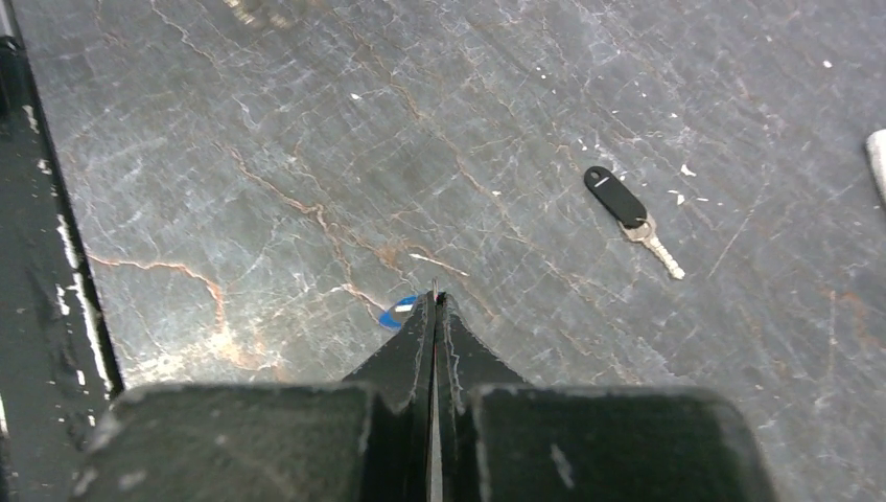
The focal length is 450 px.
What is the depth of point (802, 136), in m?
0.343
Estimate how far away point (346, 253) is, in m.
0.242
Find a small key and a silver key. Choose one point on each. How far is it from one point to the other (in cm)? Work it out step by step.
Small key: at (604, 185), depth ≈ 28.7 cm
Silver key: at (640, 234), depth ≈ 28.1 cm
Difference across the image ≈ 3.8 cm
Depth difference = 28.7 − 28.1 = 0.6 cm
Straight-line distance = √(difference across the image² + depth difference²) = √(3.8² + 0.6²) = 3.8 cm
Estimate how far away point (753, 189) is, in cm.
31.4
